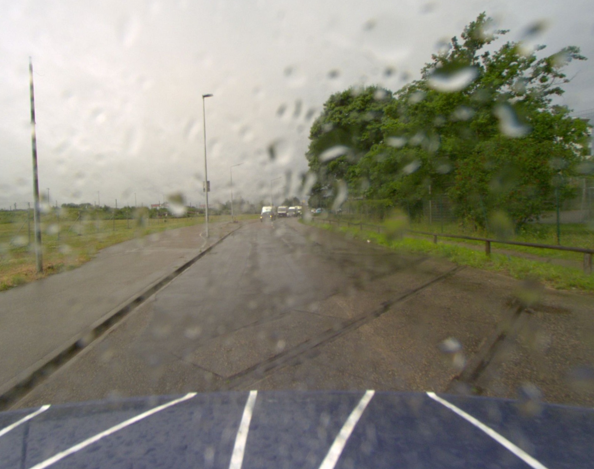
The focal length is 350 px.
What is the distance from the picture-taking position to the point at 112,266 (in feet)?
33.6

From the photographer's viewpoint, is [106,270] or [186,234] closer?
[106,270]

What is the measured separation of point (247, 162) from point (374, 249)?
38770 mm

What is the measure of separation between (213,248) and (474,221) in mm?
10782

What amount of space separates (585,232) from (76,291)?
2072 cm

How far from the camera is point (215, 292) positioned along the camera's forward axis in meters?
7.06

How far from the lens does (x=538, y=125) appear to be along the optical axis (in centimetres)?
1658

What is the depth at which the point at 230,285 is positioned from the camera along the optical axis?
765cm

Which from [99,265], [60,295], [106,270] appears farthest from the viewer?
[99,265]

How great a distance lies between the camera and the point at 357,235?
59.3ft

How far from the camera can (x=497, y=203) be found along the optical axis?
13848 millimetres

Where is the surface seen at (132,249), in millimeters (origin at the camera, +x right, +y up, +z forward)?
(-7683, -678, 15209)

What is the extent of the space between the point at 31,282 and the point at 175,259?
4646 mm

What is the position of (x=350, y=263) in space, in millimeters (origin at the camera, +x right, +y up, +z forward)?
(1500, -839, 10731)

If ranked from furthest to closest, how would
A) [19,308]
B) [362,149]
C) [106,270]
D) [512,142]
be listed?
[362,149] → [512,142] → [106,270] → [19,308]

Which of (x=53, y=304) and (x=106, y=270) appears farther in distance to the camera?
(x=106, y=270)

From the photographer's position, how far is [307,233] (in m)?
22.2

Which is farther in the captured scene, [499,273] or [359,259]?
[359,259]

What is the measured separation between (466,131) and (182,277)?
19336 millimetres

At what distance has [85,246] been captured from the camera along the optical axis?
54.4ft

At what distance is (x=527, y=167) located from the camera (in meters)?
13.2

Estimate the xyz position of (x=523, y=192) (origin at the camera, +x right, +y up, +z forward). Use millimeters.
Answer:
(7938, 1541, 13422)

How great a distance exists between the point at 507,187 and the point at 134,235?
68.7ft
